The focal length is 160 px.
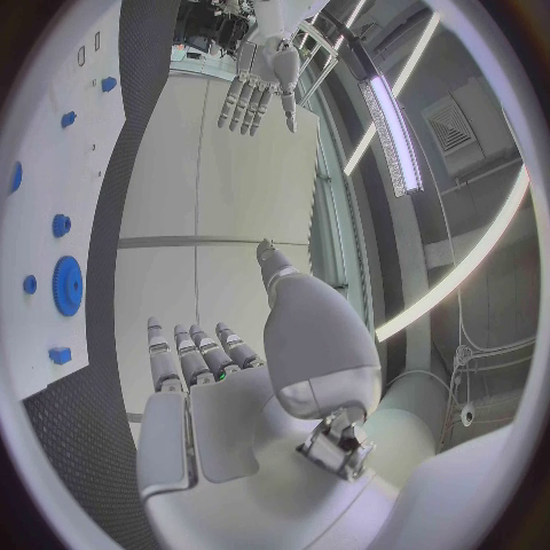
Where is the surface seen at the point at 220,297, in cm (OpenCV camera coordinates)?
(-27.2, 9.8, 82.0)

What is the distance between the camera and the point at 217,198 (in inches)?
33.00

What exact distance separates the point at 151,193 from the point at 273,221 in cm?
76.3

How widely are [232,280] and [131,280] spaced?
0.561 m

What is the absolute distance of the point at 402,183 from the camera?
0.387 meters

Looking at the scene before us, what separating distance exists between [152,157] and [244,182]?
0.609 metres

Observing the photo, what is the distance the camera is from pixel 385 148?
0.388m

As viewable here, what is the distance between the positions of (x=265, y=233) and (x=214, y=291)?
41.7cm

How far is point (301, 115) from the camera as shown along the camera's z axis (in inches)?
40.11

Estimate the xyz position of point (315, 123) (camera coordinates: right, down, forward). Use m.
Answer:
(0.395, -1.062, 1.077)

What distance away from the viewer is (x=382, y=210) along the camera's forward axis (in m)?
1.698

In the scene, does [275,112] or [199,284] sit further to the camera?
[275,112]

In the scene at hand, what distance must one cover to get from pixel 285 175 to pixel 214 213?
1.757 ft

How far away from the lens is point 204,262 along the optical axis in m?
0.796

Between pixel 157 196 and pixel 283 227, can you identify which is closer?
pixel 157 196

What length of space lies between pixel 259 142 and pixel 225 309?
35.64 inches

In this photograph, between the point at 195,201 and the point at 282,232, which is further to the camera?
the point at 282,232

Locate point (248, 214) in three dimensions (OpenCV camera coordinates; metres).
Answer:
(-0.135, -0.292, 0.910)

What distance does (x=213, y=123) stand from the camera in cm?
81.9

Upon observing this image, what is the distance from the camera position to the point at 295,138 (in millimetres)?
1017

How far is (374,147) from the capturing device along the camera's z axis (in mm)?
1681
